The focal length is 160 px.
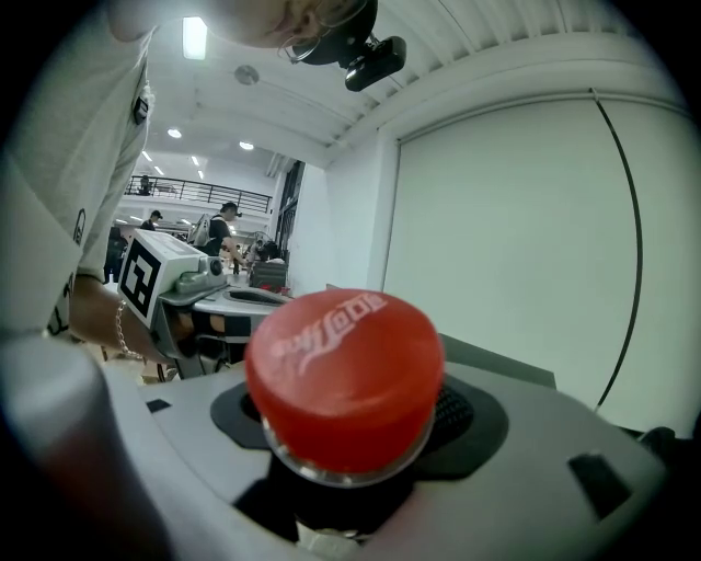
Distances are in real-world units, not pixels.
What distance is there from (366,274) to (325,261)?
0.763 metres

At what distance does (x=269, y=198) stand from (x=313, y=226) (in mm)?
5685

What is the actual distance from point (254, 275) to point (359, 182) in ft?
5.754

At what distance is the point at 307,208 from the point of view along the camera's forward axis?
104.68 inches

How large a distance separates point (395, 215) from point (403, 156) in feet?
2.000

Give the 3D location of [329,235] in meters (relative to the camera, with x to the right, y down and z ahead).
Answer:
(-0.292, -0.528, 2.011)

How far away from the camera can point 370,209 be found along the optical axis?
1.431m

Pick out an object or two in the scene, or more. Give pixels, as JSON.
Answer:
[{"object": "red cap", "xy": [344, 377]}]

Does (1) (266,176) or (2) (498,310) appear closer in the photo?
(2) (498,310)

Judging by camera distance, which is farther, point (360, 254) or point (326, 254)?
point (326, 254)

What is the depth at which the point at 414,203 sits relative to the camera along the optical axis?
4.156 ft

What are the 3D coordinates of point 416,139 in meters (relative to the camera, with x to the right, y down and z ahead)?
(0.588, -1.266, 1.210)

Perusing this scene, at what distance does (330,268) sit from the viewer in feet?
6.378

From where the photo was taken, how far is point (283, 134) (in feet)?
5.263

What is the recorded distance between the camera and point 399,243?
139.4 centimetres

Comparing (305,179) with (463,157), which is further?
(305,179)

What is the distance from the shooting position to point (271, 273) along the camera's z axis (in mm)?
2210

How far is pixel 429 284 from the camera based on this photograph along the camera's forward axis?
3.798 ft
